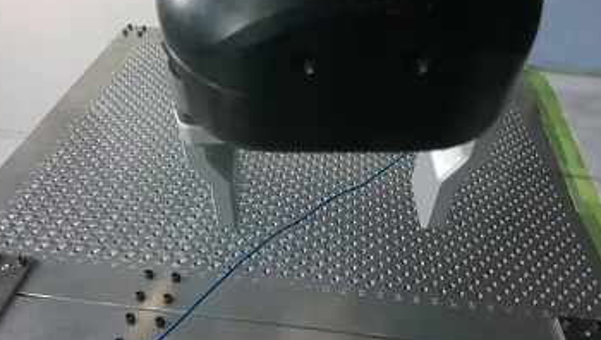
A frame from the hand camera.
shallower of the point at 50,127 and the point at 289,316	The point at 289,316.
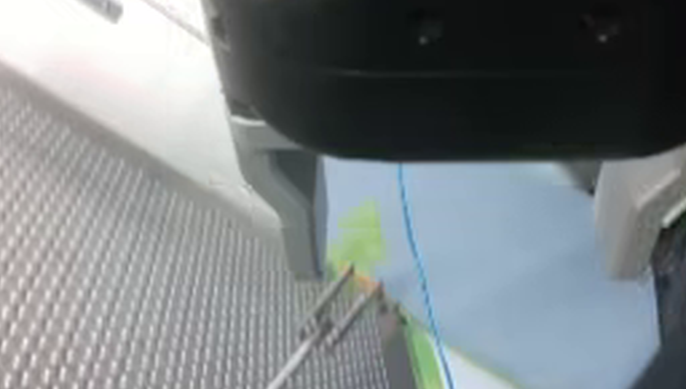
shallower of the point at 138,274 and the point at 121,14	The point at 138,274.
